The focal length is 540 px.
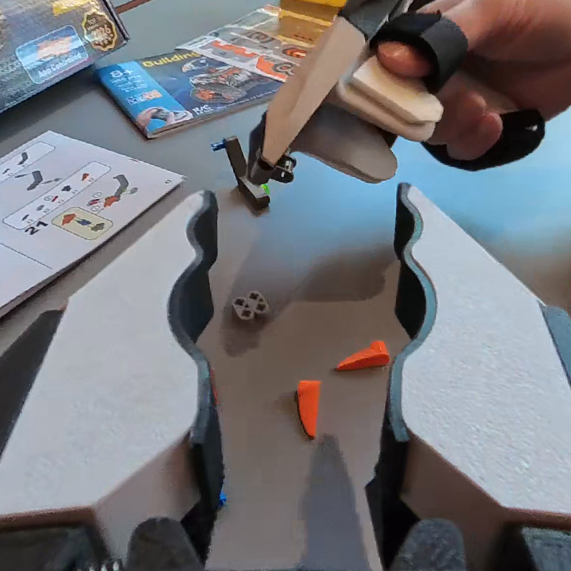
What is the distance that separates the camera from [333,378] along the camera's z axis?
0.763ft

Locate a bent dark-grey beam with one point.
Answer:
[240,169]

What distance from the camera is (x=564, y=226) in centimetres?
28.7

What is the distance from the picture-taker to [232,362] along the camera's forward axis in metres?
0.243

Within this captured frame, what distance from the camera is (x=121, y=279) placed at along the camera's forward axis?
0.102 metres

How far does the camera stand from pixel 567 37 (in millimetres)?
232

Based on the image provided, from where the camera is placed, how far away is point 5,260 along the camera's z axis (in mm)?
289

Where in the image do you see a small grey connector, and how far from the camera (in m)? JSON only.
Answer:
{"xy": [250, 306], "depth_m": 0.259}

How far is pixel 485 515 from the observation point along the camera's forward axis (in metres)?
0.065
